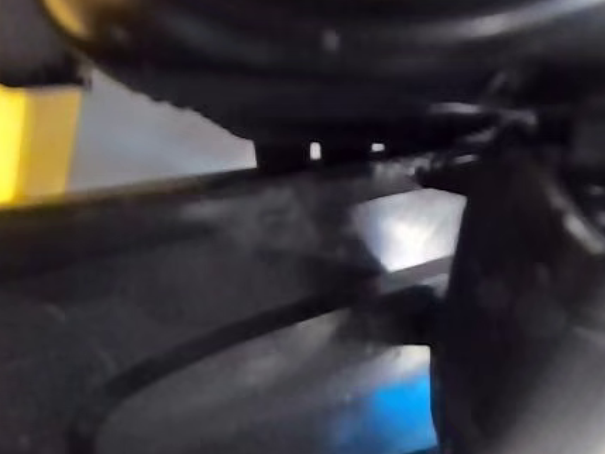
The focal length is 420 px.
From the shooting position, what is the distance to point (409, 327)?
91mm

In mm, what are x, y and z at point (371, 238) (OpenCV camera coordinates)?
(14, 2, 83)

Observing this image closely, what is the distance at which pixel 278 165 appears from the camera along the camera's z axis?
0.083 metres

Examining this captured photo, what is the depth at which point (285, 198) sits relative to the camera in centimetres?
7.6

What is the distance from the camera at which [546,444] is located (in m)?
0.058

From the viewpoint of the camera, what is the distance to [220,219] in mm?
74

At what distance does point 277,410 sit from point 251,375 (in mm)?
11

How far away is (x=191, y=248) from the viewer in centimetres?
7.4

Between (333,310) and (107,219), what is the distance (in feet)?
0.140

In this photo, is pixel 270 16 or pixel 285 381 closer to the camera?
pixel 270 16

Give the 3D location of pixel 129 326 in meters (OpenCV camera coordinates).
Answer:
(-0.029, 0.017, 0.074)

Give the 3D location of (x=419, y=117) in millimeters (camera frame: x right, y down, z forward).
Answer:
(17, -16, 61)

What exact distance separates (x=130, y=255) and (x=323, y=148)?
3.7 cm

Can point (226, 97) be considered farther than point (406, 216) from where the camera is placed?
No

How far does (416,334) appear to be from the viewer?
0.092 metres

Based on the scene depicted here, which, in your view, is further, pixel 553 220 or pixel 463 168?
pixel 463 168

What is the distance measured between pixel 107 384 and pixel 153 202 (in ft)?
0.109

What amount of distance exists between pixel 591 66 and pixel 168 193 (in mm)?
62

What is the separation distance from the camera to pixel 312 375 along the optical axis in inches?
3.44

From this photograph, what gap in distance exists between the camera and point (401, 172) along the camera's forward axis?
3.13 inches
